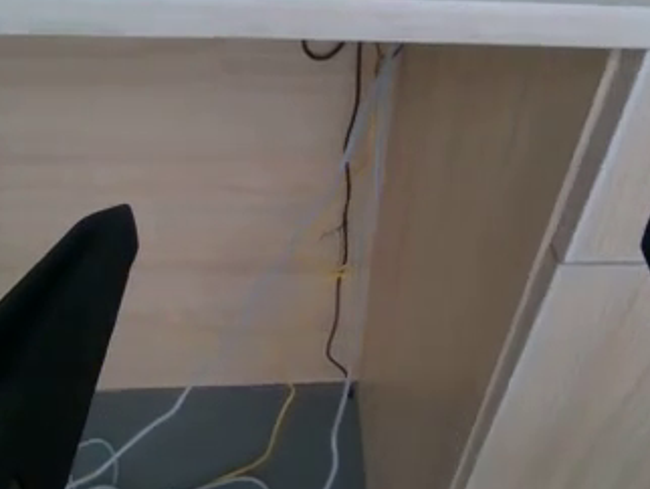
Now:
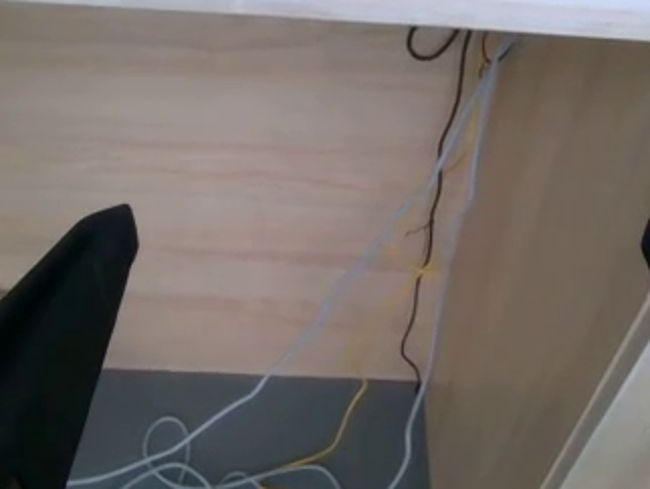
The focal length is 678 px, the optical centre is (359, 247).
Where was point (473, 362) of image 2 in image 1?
[392, 363]
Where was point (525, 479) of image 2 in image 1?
[438, 482]
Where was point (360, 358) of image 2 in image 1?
[289, 363]
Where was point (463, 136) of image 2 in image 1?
[368, 135]
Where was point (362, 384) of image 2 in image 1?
[290, 389]
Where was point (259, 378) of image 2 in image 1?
[182, 391]
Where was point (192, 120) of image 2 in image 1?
[87, 132]
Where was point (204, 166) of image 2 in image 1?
[106, 179]
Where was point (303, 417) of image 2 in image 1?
[234, 427]
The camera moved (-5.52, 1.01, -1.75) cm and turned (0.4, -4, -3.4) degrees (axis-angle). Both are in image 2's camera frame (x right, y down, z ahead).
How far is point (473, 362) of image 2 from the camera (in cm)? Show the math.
In image 1: (392, 363)
Lens distortion: small
With the camera's turn undone = (392, 363) rotated by (-0.4, 4, 3.4) degrees = (433, 372)
Parallax in x = 433 - 473 = -40 px
Pixels from centre = 433 - 359 = 74 px
Depth = (focal length * move right - pixels from centre * move ahead) / parallax = (678 * (-5.52) - 74 * (-1.75)) / (-40) = (-3742.56 - (-129.5)) / (-40) = -3613.06 / (-40) = 90.3 cm
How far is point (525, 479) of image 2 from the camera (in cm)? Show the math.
In image 1: (438, 482)
Lens distortion: small
With the camera's turn undone = (438, 482) rotated by (-0.4, 4, 3.4) degrees = (472, 495)
Parallax in x = 472 - 525 = -53 px
Pixels from centre = 472 - 359 = 113 px
Depth = (focal length * move right - pixels from centre * move ahead) / parallax = (678 * (-5.52) - 113 * (-1.75)) / (-53) = (-3742.56 - (-197.75)) / (-53) = -3544.81 / (-53) = 66.9 cm
